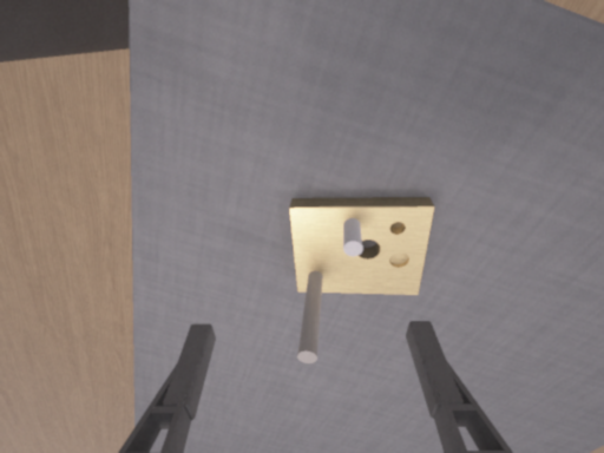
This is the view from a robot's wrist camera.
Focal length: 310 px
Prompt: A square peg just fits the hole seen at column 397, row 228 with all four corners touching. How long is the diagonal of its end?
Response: approx. 1.0 centimetres

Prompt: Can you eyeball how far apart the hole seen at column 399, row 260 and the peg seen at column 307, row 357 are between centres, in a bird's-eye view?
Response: approx. 6.2 centimetres

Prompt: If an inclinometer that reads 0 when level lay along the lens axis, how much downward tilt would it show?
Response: approx. 57 degrees

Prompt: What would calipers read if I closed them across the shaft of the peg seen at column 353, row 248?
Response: approx. 1.1 centimetres

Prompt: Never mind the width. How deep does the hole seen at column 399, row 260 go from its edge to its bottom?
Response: approx. 0.4 centimetres

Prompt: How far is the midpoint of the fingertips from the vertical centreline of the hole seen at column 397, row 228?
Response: approx. 5.2 centimetres

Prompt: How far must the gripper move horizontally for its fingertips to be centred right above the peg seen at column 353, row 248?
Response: approx. 2.4 centimetres

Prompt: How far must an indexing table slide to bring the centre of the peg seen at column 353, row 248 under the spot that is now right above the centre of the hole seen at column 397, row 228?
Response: approx. 3.0 centimetres

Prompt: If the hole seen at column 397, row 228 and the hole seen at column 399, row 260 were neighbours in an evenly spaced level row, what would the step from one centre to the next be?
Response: approx. 2.7 centimetres

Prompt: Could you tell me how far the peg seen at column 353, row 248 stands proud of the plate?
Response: approx. 2.6 centimetres

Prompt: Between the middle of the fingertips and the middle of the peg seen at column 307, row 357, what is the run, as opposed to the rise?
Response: approx. 6.1 centimetres

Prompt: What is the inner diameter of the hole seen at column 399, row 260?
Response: approx. 1.4 centimetres

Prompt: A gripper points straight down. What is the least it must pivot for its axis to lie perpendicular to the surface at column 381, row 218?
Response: approx. 0 degrees

